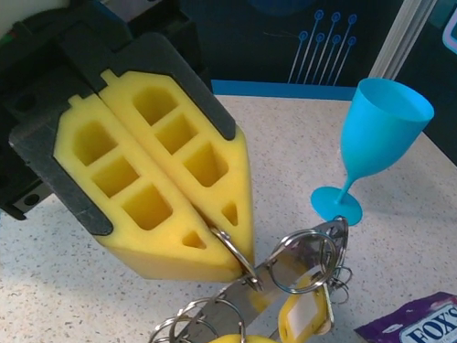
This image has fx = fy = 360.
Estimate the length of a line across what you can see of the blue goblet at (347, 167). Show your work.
Real size ~ 18.2 cm
Edges: (317, 212), (405, 86)
Apparent size = sqrt((405 - 317)**2 + (212 - 86)**2) = 154 px
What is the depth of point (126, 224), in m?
0.092
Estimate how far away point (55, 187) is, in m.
0.093
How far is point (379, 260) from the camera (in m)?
0.444
